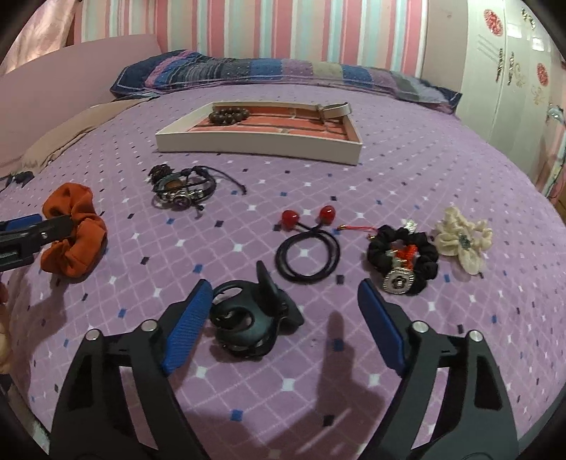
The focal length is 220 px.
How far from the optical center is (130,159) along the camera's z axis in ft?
1.00

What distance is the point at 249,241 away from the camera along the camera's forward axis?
0.18m

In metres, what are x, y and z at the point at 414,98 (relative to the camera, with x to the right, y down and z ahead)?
(0.764, -0.735, 0.940)

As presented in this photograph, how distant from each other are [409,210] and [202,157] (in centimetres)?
28.5

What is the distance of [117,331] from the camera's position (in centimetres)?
11.3

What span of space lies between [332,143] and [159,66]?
1447 mm

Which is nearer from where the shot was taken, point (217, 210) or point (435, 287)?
point (435, 287)

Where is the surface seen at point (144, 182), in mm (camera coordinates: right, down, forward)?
(-183, -57, 246)

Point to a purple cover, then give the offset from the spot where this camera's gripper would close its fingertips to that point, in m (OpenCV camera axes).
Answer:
(406, 184), offset (0.169, -0.092, 0.132)

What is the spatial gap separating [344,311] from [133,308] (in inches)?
6.07

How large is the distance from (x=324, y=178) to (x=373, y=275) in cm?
14.1

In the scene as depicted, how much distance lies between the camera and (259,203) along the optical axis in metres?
0.22

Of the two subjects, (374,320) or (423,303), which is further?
(423,303)

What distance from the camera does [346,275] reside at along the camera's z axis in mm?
156

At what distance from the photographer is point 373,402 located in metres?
0.09

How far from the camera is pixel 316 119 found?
0.46m

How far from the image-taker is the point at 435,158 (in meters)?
0.36

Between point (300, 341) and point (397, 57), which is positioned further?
point (397, 57)

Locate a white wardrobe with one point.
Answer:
(512, 71)
